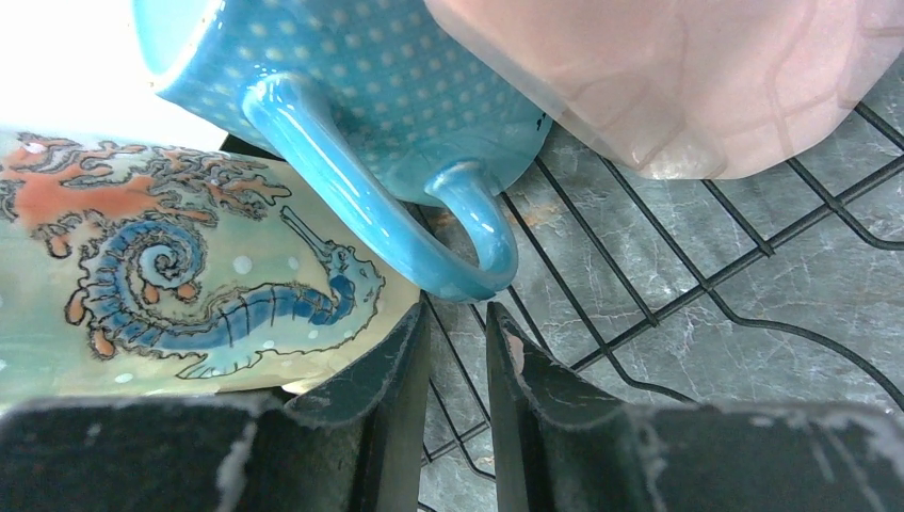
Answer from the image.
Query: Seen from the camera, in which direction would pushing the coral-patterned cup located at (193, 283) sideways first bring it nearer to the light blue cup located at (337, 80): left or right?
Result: Right.
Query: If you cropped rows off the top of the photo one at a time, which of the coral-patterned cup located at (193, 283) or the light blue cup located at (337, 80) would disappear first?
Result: The light blue cup.
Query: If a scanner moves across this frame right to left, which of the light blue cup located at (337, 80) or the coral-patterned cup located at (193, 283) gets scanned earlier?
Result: The light blue cup.
